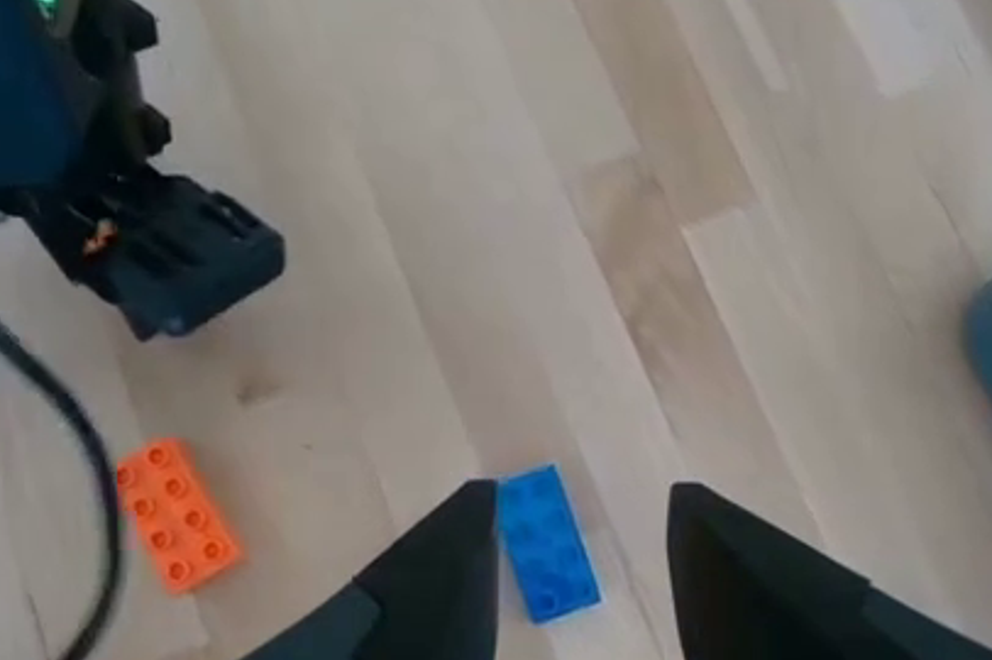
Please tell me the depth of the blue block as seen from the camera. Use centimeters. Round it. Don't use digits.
Thirty-six centimetres
